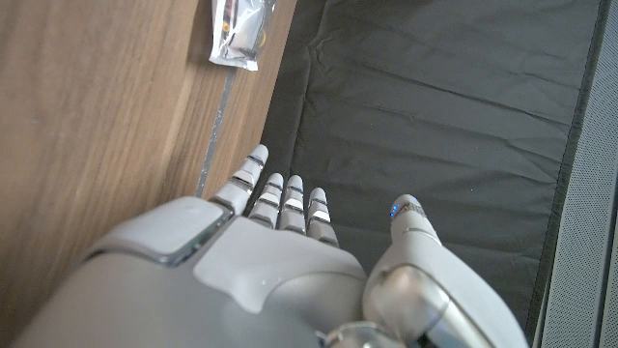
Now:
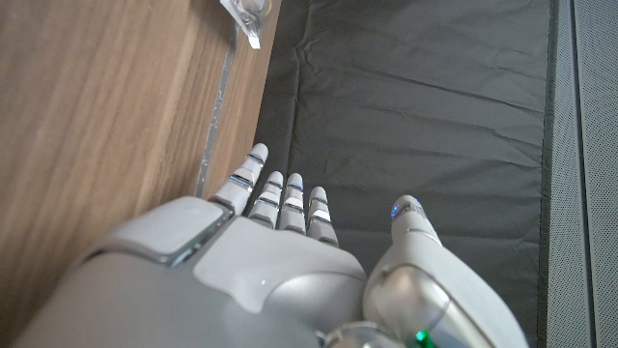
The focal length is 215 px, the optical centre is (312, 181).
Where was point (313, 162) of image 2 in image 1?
[315, 160]
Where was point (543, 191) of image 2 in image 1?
[553, 208]
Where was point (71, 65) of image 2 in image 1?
[96, 146]
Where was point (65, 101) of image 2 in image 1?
[92, 168]
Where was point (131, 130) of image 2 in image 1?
[138, 169]
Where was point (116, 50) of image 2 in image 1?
[125, 123]
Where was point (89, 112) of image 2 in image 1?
[107, 169]
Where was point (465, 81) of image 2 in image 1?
[484, 87]
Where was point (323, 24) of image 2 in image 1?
[337, 22]
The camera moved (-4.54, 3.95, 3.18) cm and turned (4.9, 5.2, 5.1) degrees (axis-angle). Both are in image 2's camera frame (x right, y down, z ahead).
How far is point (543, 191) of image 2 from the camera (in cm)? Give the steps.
Match in image 1: (553, 208)
Lens distortion: small
Without the rotation = (553, 208) rotated by (-4.9, -5.2, -5.1) degrees = (517, 204)
Disparity in x = 517 − 543 = -26 px
Pixels from centre = 517 − 312 = 205 px
Depth = (focal length × move right − pixels from centre × move ahead) ÷ disparity = (215 × (-4.54) − 205 × 3.18) ÷ (-26) = (-976.1 − 651.9) ÷ (-26) = -1628 ÷ (-26) = 62.6 cm
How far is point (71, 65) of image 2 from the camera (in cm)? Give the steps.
Match in image 1: (96, 146)
Lens distortion: small, but non-square pixels can throw off triangulation
Depth ≈ 7.4 cm
